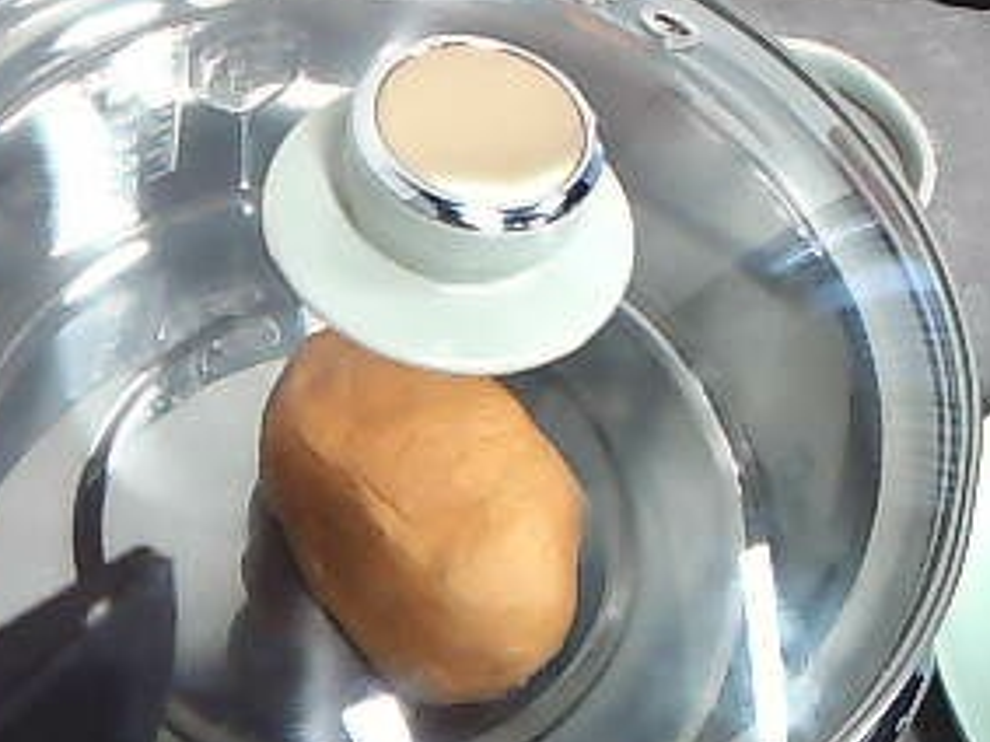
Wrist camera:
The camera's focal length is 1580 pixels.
[request] Grasp planning: width of the potato (millimeters)? Reply in plain English.
[reply] The real width of the potato is roughly 62mm.
[request] Need the potato's length. In millimeters, please. Reply in plain English.
[reply] The maximum extent of the potato is roughly 89mm.
[request] What distance separates the lid seen at (26,313) from the camera (millimeters)? Reply in plain English.
[reply] Relative to the camera, the lid seen at (26,313) sits at a depth of 370mm.
